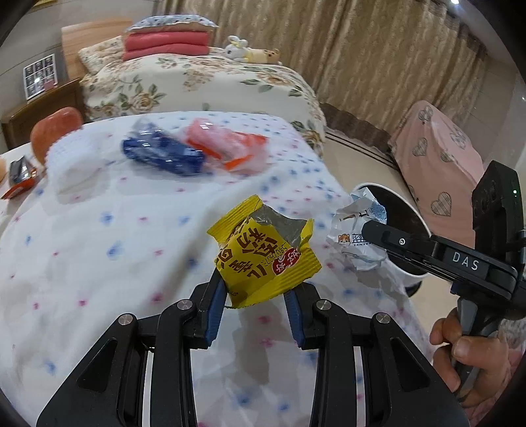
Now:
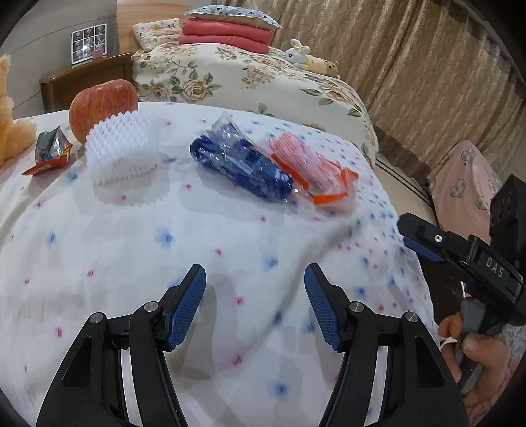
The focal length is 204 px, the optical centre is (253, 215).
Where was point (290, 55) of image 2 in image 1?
[229, 51]
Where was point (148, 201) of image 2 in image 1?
[95, 195]
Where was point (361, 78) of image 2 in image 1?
[305, 60]
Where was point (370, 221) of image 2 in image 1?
[291, 177]
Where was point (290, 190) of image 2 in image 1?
[200, 163]
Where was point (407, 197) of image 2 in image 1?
[370, 166]
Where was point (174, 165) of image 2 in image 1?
[113, 165]
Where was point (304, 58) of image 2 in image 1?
[243, 51]
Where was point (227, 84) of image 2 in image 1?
[171, 91]
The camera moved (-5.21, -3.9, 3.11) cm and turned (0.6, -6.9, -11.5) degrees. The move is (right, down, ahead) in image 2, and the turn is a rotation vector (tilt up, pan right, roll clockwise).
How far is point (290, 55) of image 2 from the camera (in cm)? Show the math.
Match in image 1: (229, 51)
Lens distortion: too large to triangulate
Estimated depth ≈ 90.5 cm
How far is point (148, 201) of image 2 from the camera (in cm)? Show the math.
Match in image 1: (95, 195)
Lens distortion: too large to triangulate
Estimated depth ≈ 15.8 cm
